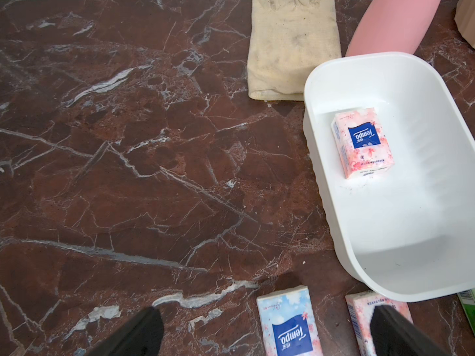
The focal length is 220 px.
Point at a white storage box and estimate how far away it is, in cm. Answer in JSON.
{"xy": [412, 235], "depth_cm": 26.1}
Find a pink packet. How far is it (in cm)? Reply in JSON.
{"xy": [289, 337], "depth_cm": 20.2}
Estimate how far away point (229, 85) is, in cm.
31.7
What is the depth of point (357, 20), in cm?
36.6
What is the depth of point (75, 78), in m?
0.311
